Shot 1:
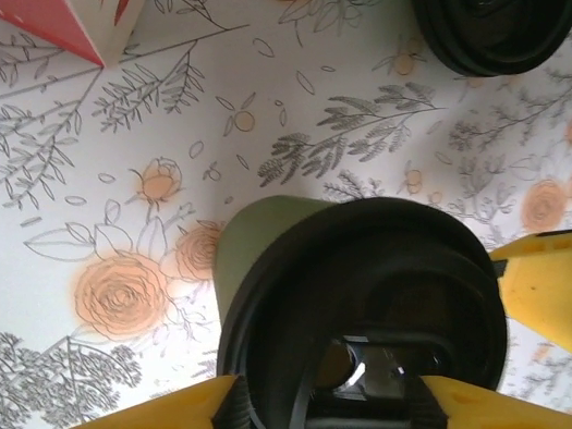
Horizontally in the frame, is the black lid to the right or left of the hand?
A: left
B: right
B
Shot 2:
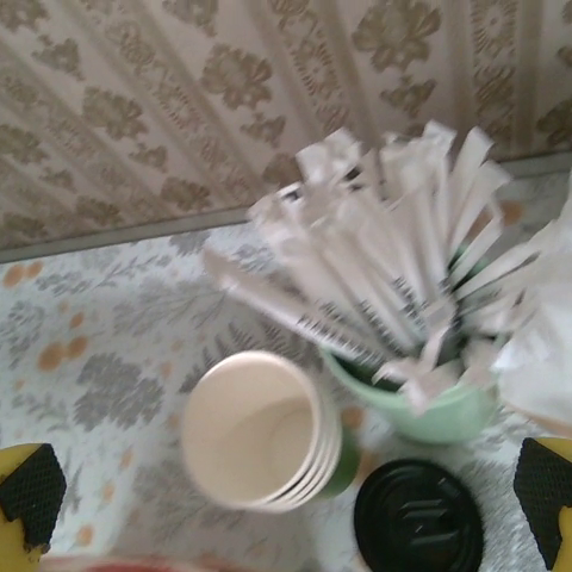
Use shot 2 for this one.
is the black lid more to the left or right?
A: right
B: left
A
